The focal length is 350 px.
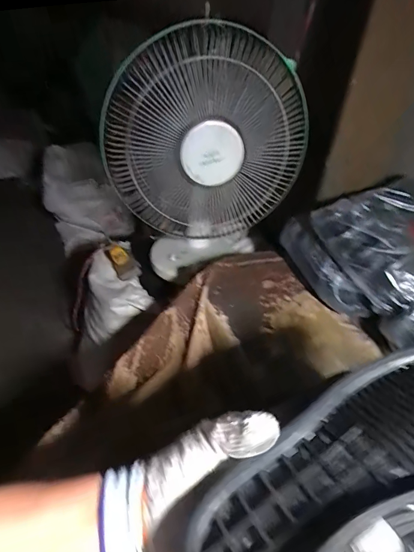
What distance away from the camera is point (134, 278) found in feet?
2.996

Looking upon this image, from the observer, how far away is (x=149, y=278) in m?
0.931

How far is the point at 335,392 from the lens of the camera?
28.8 centimetres

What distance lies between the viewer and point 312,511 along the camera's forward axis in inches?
9.08

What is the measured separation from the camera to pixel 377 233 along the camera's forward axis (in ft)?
1.949

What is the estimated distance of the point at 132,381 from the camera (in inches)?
24.19

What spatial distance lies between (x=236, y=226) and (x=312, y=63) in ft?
1.131

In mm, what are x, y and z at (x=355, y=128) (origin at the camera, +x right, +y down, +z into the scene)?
(303, -302, 716)

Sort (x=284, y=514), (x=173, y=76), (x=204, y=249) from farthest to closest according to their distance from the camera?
(x=204, y=249) > (x=173, y=76) > (x=284, y=514)

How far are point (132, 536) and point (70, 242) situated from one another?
1644mm

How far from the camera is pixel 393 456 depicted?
0.241 metres

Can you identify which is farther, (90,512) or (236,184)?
(236,184)

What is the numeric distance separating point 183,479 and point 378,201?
579 mm

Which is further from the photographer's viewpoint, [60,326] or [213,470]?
[60,326]

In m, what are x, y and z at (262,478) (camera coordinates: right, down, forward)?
(0.040, 0.147, 0.256)

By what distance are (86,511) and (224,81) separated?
0.651m

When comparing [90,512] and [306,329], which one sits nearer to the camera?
[90,512]

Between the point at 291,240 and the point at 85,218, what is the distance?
3.831ft

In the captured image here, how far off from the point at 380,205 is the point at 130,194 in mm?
497

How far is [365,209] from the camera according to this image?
0.621 meters

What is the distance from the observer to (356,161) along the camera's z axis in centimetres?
76.6

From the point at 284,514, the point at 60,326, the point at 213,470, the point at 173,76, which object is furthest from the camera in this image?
the point at 60,326

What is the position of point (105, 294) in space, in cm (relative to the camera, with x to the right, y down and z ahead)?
(-25.5, 4.8, 88.6)
